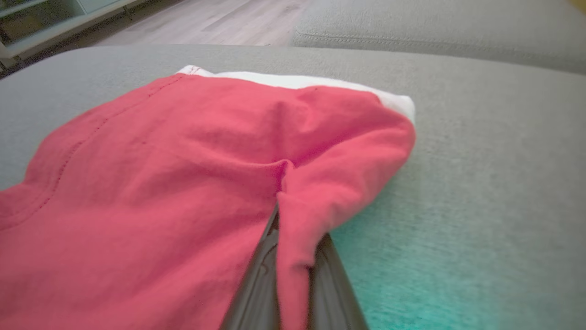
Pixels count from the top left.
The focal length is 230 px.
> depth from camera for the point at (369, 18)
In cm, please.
37.6 centimetres, roughly.
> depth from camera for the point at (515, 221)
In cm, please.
9.9 centimetres, roughly.
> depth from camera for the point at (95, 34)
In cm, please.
169.5 centimetres, roughly.
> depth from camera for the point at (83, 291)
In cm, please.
8.5 centimetres, roughly.
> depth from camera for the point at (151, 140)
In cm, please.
11.6 centimetres, roughly.
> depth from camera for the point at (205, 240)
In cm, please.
9.3 centimetres, roughly.
